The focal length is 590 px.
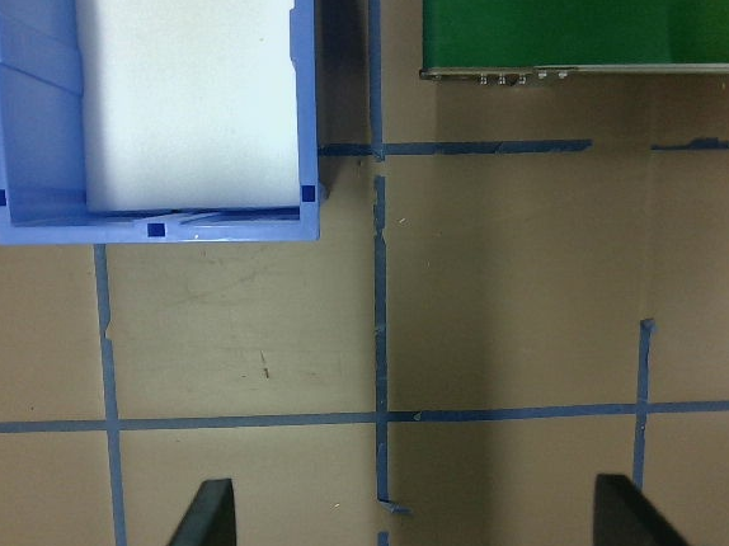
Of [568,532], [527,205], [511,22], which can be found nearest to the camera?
[511,22]

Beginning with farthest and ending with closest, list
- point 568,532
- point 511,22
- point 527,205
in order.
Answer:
point 568,532 > point 527,205 > point 511,22

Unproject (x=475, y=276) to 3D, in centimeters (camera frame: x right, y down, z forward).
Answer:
(9.8, 0.3, 51.9)

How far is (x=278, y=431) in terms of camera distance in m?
0.535

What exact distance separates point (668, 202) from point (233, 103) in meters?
0.380

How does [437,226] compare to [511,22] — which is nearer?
[511,22]

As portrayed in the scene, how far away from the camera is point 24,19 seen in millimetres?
384

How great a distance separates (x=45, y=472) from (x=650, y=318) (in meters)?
0.569

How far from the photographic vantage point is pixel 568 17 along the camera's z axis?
1.388 feet

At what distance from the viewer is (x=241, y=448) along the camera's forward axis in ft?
1.761

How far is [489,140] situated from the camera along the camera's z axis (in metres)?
0.503

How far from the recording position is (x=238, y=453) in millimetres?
538

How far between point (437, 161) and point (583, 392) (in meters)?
0.249

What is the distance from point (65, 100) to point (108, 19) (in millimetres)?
75

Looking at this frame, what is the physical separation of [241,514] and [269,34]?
1.384ft

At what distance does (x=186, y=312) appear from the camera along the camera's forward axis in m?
0.518

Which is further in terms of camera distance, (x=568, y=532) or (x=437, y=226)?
(x=568, y=532)

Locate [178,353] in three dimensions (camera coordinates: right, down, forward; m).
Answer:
(-0.166, 0.072, 0.523)

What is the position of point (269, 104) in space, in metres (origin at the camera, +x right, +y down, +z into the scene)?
(-0.074, -0.132, 0.464)

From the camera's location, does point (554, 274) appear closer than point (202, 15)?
No

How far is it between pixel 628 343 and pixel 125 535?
497mm

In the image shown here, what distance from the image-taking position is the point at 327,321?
1.713 ft

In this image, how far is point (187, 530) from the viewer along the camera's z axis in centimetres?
11.7
